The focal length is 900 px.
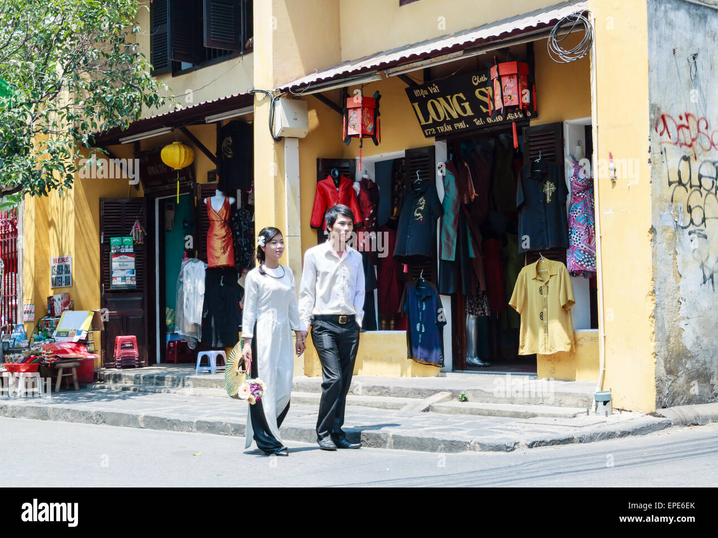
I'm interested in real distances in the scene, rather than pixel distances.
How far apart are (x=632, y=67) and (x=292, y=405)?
5479 mm

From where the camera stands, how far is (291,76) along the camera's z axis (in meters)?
12.3

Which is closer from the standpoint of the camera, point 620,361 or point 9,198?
point 620,361

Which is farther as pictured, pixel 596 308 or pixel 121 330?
pixel 121 330

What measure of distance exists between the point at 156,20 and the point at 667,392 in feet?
34.6

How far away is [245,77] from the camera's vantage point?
13.9 meters

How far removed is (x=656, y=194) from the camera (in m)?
8.39

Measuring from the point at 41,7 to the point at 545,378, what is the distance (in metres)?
8.53

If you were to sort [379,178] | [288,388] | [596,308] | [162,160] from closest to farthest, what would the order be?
[288,388] < [596,308] < [379,178] < [162,160]

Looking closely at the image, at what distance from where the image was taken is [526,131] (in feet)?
34.5

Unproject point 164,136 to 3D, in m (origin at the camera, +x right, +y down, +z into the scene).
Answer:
(-3.28, -2.25, 15.23)

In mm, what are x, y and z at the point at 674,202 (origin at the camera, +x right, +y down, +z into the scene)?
(3011, -638, 8604)

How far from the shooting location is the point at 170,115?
13.3 metres

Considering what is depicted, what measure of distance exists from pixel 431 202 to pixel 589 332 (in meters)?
2.72

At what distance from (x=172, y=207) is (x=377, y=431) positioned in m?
8.80

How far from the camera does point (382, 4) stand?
12.4 meters

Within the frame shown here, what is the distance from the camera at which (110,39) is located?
13.7 metres

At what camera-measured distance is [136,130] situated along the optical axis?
14247 millimetres

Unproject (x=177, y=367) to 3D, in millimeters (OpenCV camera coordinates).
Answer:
(-2989, 1620, 14857)

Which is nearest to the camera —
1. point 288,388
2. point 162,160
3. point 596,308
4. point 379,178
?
point 288,388

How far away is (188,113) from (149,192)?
2938 mm

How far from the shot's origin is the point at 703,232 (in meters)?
8.94

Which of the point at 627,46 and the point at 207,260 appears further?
the point at 207,260
